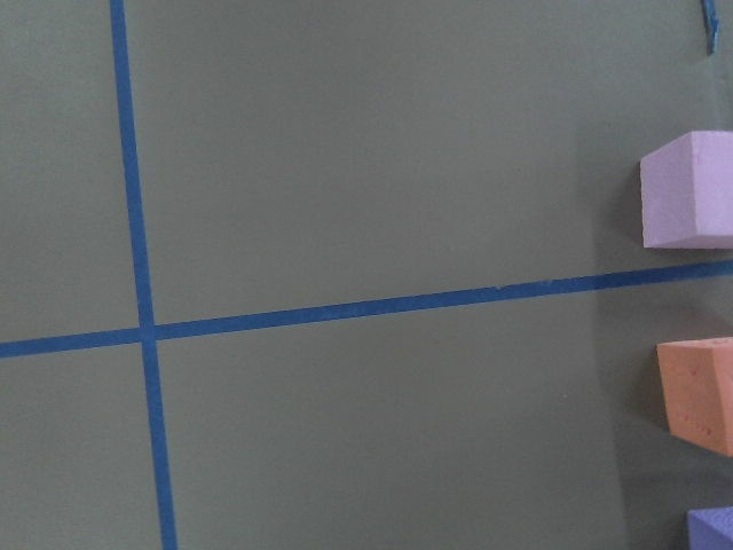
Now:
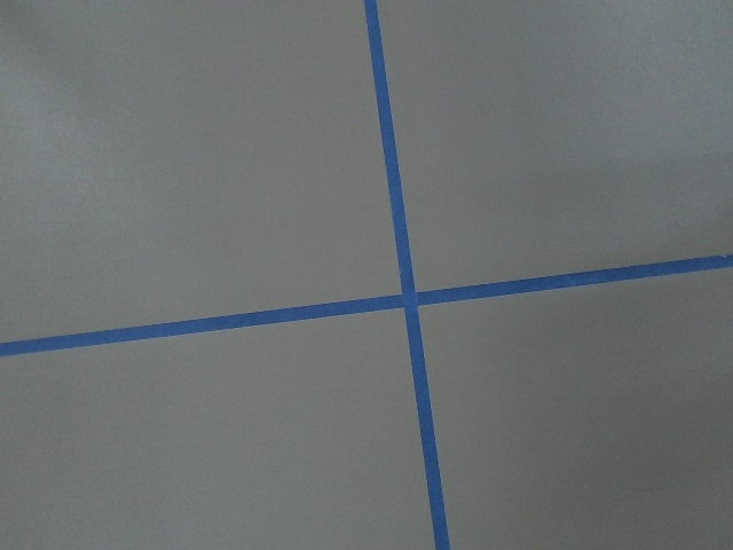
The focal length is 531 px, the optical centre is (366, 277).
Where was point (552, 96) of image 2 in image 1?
[318, 102]
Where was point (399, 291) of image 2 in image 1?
[135, 324]
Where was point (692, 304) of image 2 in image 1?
[458, 340]
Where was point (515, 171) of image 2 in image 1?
[272, 188]
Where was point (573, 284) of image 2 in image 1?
[329, 318]
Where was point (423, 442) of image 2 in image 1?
[157, 490]
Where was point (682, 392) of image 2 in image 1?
[440, 437]
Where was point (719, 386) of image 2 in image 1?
[481, 431]
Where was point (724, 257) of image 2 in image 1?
[497, 288]
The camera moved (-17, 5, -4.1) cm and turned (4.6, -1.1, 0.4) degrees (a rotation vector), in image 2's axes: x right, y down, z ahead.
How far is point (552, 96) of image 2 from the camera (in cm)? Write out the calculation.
Match in image 1: (318, 102)
Lens distortion: small
Without the rotation = (318, 102) rotated by (-4.6, 1.1, -0.4) degrees = (328, 149)
Disparity in x = 328 − 552 = -224 px
Pixels from centre = 328 − 366 = -38 px
Depth = (focal length × move right − pixels from centre × move ahead) ÷ disparity = (531 × (-17) − (-38) × (-4.1)) ÷ (-224) = (-9027 − 155.8) ÷ (-224) = -9182.8 ÷ (-224) = 41.0 cm
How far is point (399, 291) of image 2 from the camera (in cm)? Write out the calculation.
Match in image 1: (135, 324)
Lens distortion: small
Without the rotation = (135, 324) rotated by (-4.6, 1.1, -0.4) degrees = (145, 368)
Disparity in x = 145 − 399 = -254 px
Pixels from centre = 145 − 366 = -221 px
Depth = (focal length × move right − pixels from centre × move ahead) ÷ disparity = (531 × (-17) − (-221) × (-4.1)) ÷ (-254) = (-9027 − 906.1) ÷ (-254) = -9933.1 ÷ (-254) = 39.1 cm
